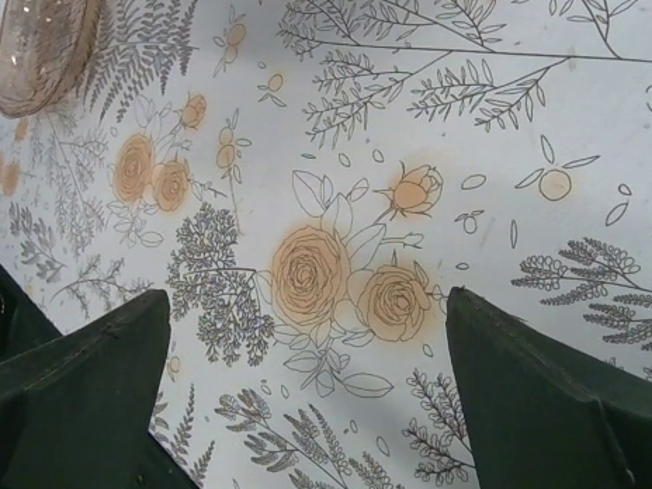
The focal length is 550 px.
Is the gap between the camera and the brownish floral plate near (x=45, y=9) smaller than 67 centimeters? yes
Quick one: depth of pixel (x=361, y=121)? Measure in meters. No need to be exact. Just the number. 0.21
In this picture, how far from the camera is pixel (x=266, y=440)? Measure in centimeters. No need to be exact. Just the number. 22
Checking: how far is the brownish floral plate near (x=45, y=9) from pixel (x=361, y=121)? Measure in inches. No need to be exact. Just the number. 13
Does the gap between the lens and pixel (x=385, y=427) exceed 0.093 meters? yes
